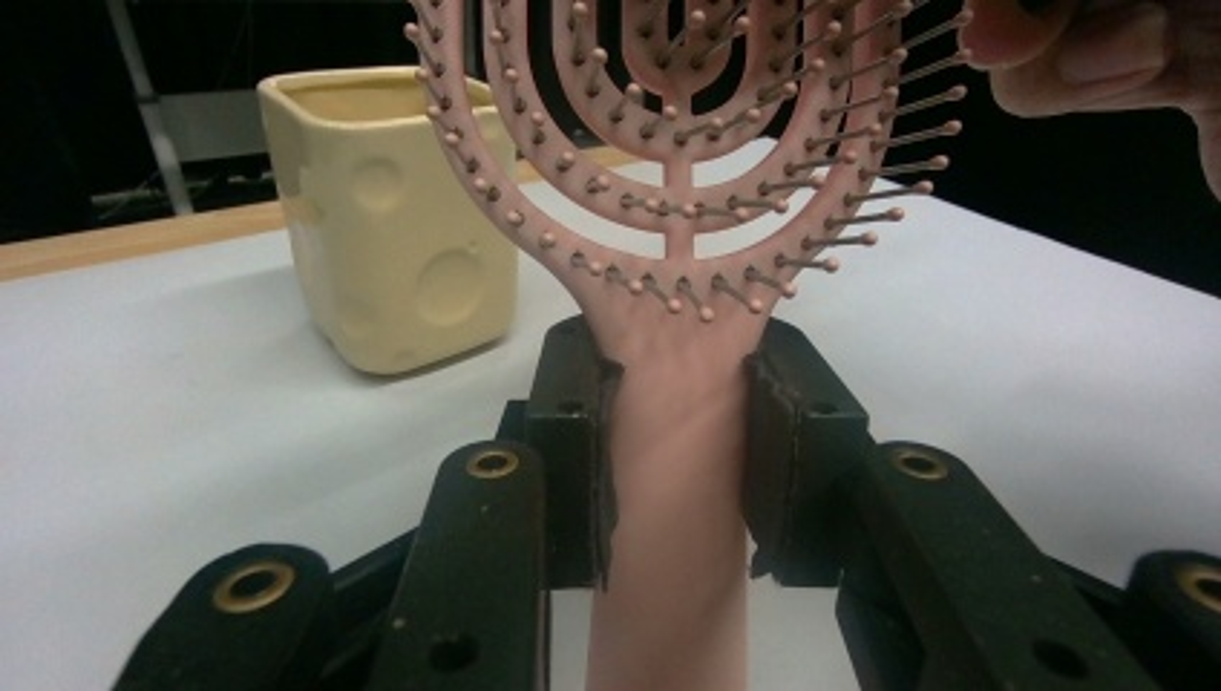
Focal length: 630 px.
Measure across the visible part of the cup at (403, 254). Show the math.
Physical size ≈ 12.8 cm
Edges: (343, 71), (438, 358)
Size in the image = √((438 − 343)² + (358 − 71)²) = 302 px
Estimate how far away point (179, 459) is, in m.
0.225
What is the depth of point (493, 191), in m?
0.083
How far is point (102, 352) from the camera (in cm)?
27.1
